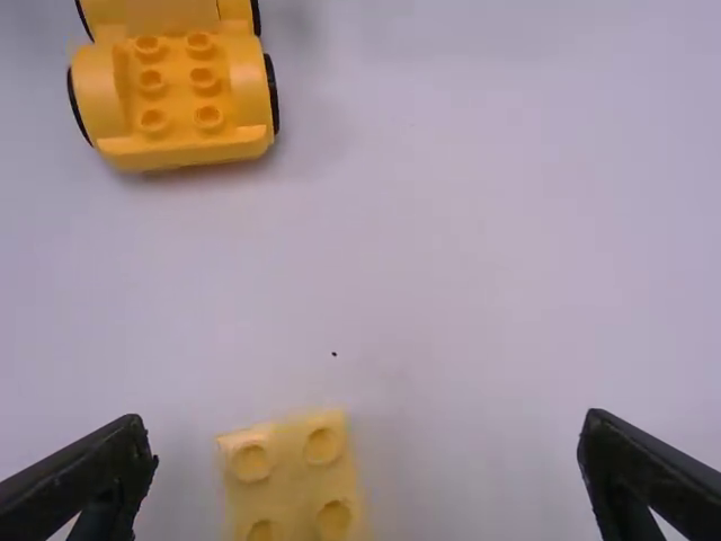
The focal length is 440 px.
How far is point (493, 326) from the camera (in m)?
0.15
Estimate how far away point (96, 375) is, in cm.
12.6
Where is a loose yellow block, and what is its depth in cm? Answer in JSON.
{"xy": [295, 479], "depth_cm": 10.5}
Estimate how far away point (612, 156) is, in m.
0.19
